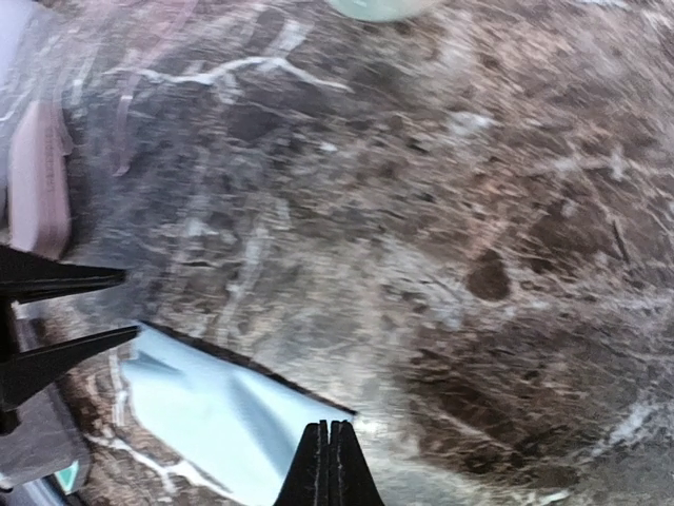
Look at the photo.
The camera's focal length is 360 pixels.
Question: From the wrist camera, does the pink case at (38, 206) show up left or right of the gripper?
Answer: Left

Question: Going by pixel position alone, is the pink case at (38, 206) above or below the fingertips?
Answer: Above

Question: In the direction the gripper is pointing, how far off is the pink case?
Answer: 14.0 centimeters

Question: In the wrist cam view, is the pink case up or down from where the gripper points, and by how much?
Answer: 3.0 centimeters up

